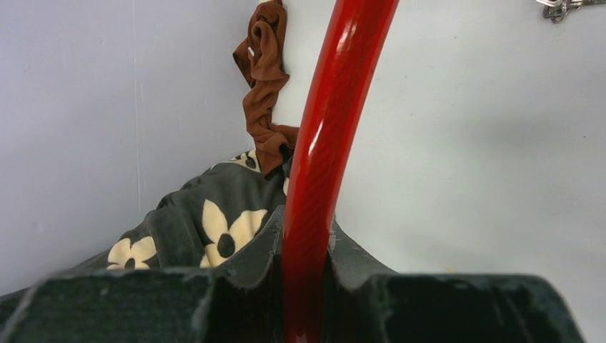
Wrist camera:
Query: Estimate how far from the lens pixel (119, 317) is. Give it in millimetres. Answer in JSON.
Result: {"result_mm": 31}
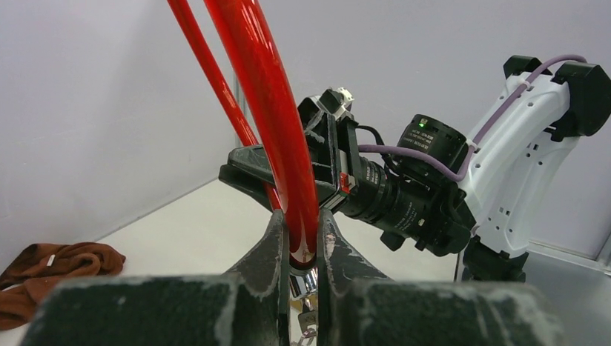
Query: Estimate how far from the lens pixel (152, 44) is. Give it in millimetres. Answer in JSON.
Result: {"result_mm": 732}
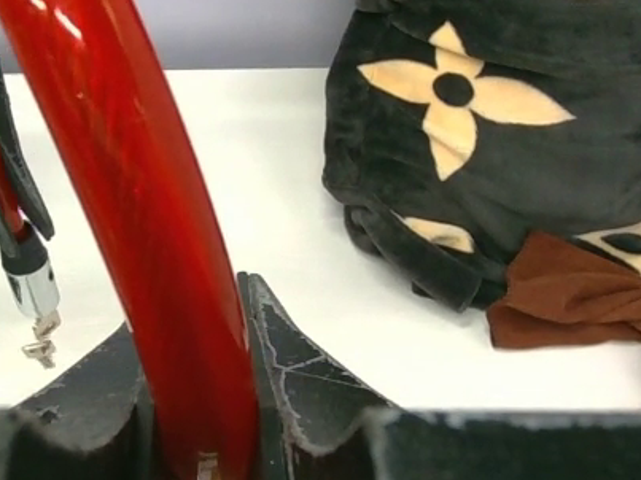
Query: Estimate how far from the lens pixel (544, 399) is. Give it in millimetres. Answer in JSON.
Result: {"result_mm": 591}
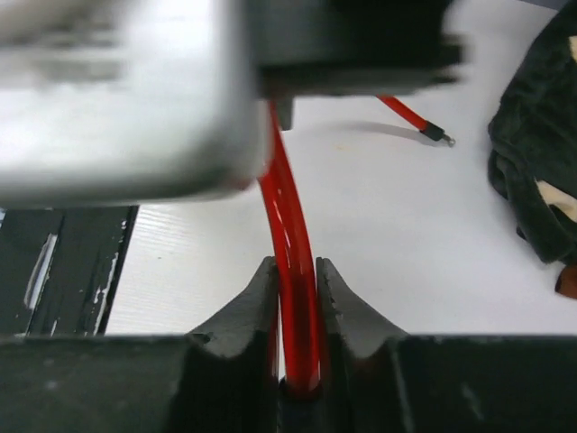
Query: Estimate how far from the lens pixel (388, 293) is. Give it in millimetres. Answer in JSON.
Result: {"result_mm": 418}
